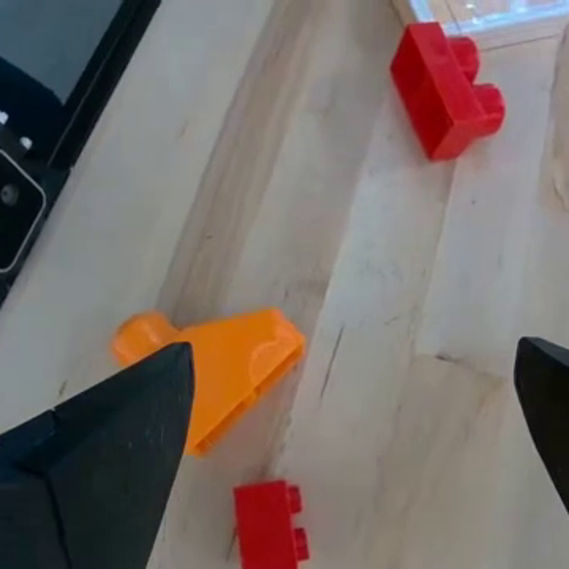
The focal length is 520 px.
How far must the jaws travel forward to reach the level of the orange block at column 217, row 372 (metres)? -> 0.077
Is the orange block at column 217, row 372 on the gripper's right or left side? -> left
